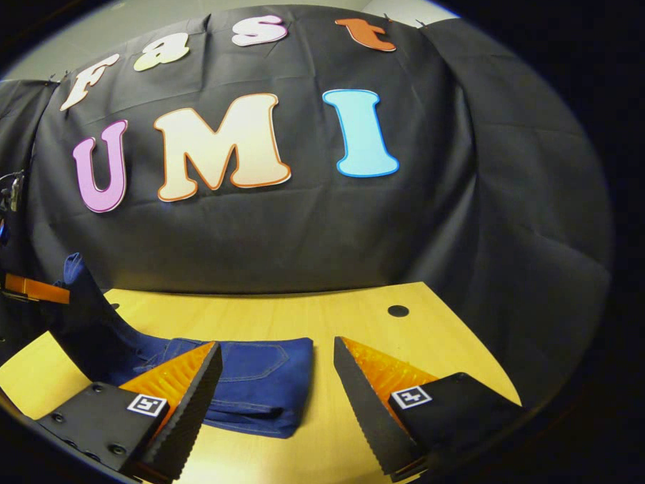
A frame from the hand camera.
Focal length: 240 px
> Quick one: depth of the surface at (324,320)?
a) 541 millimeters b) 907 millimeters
a
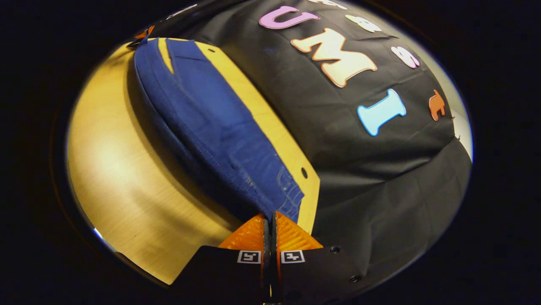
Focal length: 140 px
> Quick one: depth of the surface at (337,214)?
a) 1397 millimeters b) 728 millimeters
b
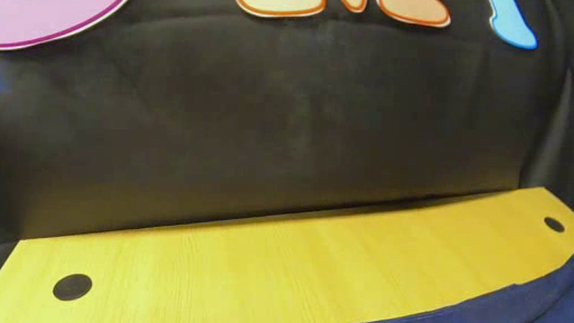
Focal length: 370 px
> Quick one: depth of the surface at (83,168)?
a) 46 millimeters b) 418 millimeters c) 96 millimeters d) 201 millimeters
b
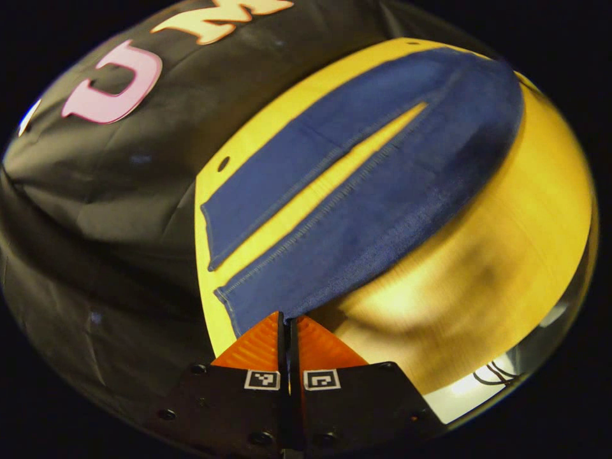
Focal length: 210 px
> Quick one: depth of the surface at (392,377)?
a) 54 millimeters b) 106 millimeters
a
